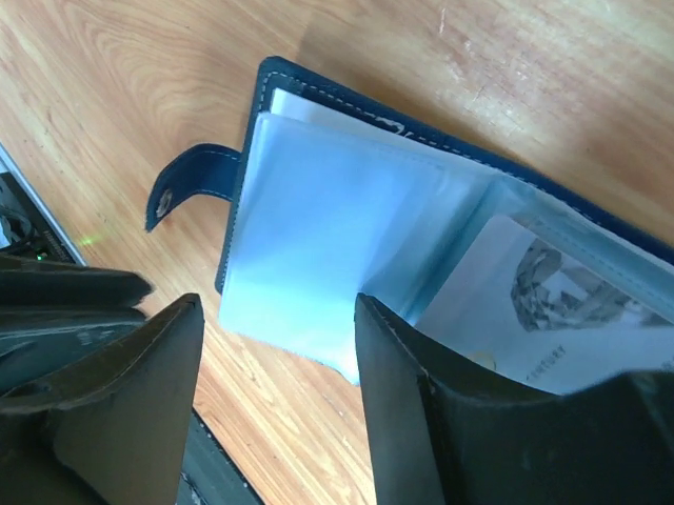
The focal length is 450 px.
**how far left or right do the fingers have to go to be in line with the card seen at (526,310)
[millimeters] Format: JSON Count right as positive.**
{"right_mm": 68}

